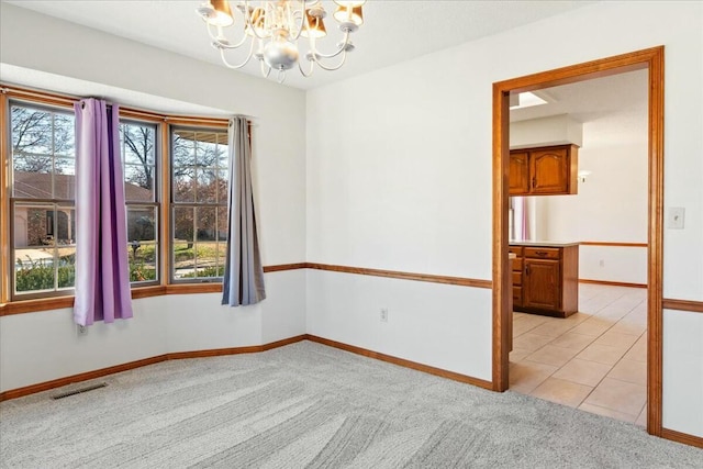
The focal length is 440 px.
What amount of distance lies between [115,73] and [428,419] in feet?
10.7

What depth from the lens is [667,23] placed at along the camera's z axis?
100 inches

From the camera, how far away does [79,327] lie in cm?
344

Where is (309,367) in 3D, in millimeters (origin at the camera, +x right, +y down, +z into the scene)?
(-363, 1140, 3803)

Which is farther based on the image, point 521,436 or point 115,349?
point 115,349

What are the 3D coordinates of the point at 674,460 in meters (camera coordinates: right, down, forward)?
(1.71, 1.19, 2.34)

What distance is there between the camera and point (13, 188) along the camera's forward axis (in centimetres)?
320

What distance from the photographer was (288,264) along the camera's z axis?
452 centimetres

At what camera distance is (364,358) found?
4.05 meters

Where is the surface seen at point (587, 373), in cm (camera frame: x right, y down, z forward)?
(194, 115, 366)

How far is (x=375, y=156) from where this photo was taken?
4055mm

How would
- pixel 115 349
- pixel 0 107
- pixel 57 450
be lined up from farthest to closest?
pixel 115 349 → pixel 0 107 → pixel 57 450

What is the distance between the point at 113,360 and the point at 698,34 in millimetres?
4584

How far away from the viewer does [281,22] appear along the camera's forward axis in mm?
1944

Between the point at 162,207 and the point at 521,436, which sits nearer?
the point at 521,436

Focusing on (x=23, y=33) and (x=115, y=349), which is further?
(x=115, y=349)

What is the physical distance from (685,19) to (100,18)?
3609mm

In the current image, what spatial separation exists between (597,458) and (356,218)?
2625mm

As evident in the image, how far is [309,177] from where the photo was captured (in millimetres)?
4633

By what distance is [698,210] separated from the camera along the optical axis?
2.47 meters

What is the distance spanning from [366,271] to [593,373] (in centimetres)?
208

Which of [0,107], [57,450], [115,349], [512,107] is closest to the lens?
[57,450]

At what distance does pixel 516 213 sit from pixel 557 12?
224 inches
